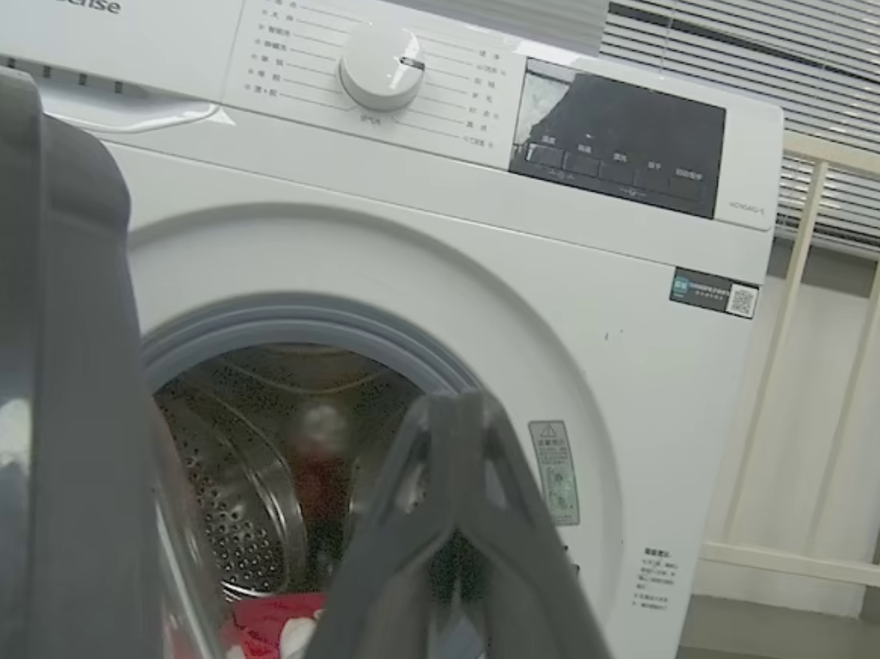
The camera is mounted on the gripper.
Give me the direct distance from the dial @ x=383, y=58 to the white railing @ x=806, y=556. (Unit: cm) 157.5 centimeters
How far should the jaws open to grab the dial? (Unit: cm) 5.3 centimeters
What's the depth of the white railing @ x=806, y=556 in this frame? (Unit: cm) 164.4 centimeters
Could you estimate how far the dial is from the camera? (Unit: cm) 46.8 centimeters
